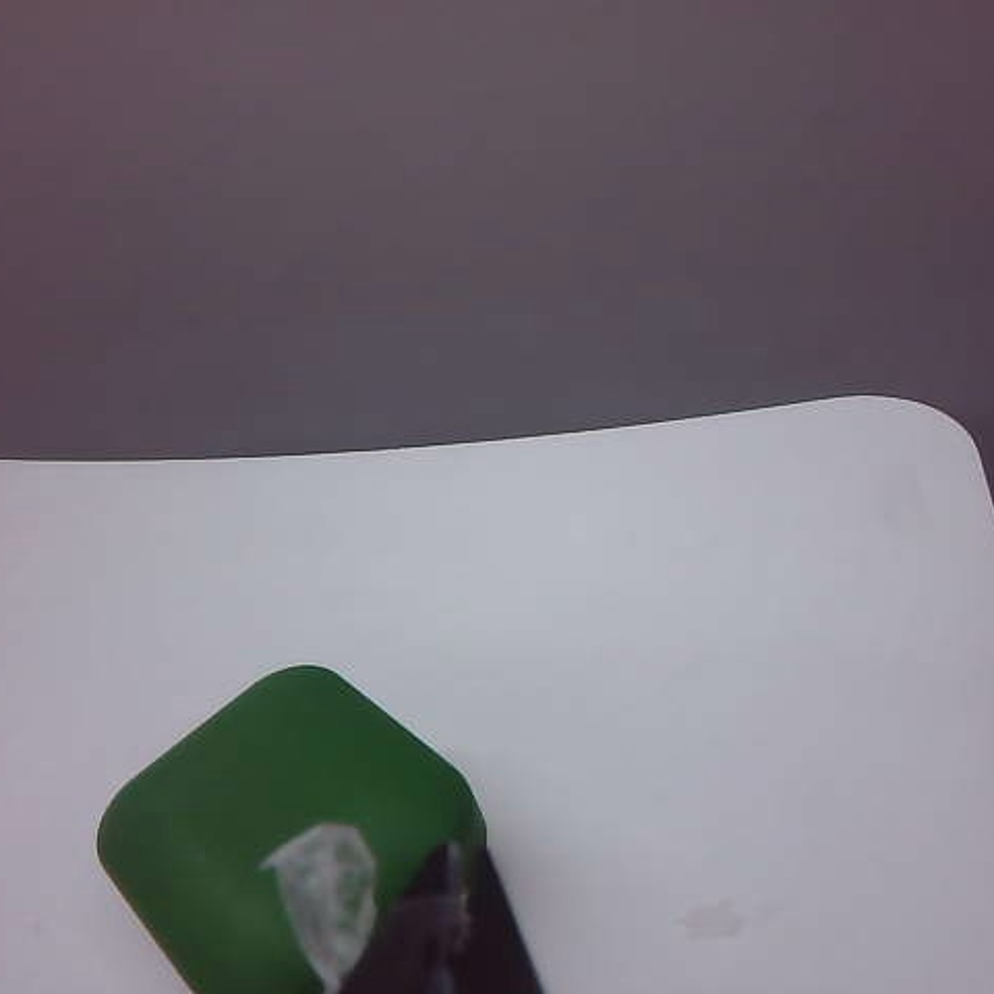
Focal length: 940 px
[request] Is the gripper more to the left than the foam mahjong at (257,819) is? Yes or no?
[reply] No.
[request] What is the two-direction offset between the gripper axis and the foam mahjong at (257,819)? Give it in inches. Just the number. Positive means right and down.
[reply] -2.9, 5.3
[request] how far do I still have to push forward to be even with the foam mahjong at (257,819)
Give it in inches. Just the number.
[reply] 4.5
